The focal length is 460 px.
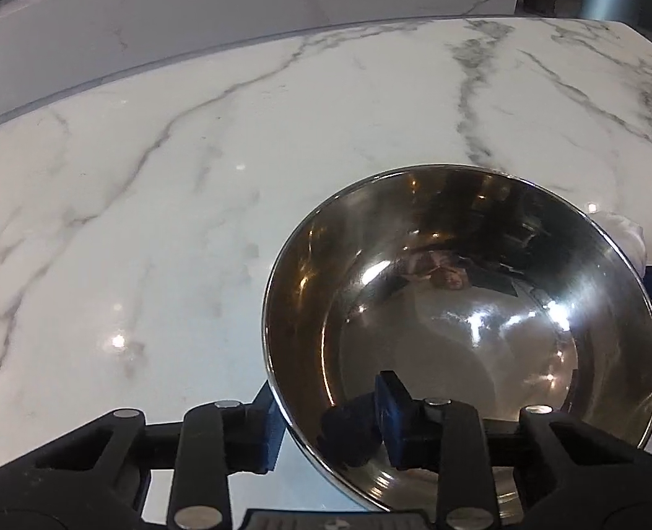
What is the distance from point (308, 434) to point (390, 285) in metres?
0.077

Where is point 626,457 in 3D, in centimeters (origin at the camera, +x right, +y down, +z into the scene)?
(5.5, 3.5, 6.7)

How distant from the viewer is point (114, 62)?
3.723ft

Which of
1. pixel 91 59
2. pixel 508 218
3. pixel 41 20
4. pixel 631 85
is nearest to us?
pixel 508 218

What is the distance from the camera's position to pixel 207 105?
1.060 feet

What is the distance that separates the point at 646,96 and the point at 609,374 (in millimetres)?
360

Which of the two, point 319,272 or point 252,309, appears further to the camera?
point 252,309

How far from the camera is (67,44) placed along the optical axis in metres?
1.035

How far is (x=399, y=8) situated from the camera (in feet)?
4.221

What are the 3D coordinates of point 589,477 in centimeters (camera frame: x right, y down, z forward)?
(4.3, 3.4, 6.1)

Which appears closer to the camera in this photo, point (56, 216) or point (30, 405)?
point (30, 405)

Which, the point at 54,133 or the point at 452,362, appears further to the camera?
the point at 54,133

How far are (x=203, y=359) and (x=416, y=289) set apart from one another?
0.098 metres

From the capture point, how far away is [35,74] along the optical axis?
3.450 ft

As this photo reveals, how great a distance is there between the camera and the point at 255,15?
1.180m

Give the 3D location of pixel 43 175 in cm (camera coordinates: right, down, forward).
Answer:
(-20.4, -6.5, 28.4)

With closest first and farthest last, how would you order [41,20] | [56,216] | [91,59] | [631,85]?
[56,216] → [631,85] → [41,20] → [91,59]

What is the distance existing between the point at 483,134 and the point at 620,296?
0.598 ft

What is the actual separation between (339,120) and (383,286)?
0.553 feet

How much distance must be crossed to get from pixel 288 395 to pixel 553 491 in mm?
80

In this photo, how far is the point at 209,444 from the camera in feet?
0.283

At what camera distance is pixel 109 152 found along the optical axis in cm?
29.5

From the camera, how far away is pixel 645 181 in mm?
272
